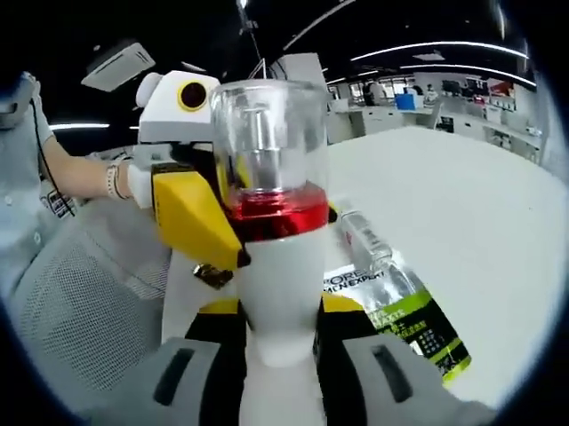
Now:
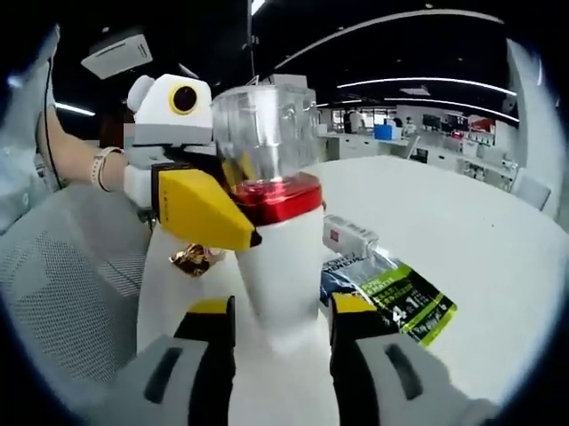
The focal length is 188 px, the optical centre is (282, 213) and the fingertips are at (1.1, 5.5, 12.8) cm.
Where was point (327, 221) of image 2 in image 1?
[346, 221]
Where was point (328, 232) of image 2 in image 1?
[343, 234]
